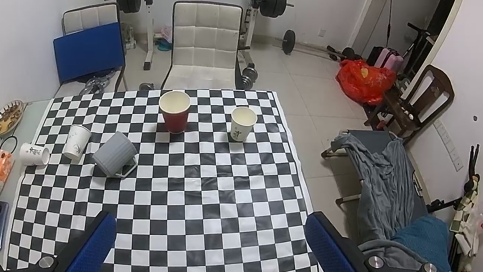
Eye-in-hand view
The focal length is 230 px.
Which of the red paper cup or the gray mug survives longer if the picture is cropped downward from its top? the gray mug
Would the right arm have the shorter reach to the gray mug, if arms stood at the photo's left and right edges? no
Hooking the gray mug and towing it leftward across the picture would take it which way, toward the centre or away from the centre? away from the centre
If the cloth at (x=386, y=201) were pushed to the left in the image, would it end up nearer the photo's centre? yes
